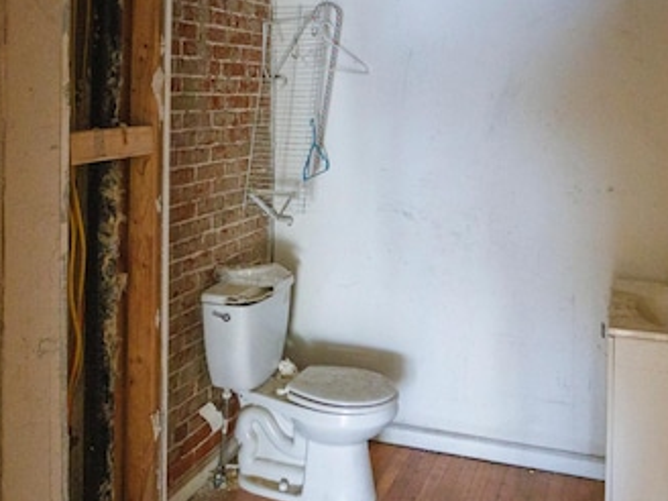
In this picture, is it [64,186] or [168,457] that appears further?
[168,457]

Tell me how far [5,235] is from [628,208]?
2243 millimetres

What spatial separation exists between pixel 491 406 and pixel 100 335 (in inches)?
68.8

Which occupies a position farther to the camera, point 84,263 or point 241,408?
point 241,408

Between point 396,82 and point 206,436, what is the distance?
1.69 metres

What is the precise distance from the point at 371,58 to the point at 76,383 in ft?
5.98

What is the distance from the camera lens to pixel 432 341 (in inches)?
123

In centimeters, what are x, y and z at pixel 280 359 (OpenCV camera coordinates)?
(-22, 45, 293)

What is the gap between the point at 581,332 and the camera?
2.88 meters

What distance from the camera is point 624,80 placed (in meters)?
2.70

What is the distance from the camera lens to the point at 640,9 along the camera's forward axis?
2639 millimetres

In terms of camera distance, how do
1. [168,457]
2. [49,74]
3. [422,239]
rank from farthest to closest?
1. [422,239]
2. [168,457]
3. [49,74]

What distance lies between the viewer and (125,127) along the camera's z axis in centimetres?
200

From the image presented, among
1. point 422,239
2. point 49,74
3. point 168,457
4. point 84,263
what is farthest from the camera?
point 422,239

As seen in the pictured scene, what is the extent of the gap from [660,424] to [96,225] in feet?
5.87

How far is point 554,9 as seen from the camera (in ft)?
9.01

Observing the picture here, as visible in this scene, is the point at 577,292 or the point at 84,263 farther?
the point at 577,292

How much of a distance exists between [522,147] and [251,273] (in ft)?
4.05

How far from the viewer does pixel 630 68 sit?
2687 mm

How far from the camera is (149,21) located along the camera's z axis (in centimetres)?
205

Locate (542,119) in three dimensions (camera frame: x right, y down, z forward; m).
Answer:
(0.86, -0.54, 2.83)

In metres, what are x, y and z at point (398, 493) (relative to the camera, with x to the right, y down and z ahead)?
(0.26, 0.96, 2.81)

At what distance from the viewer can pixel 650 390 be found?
83.4 inches
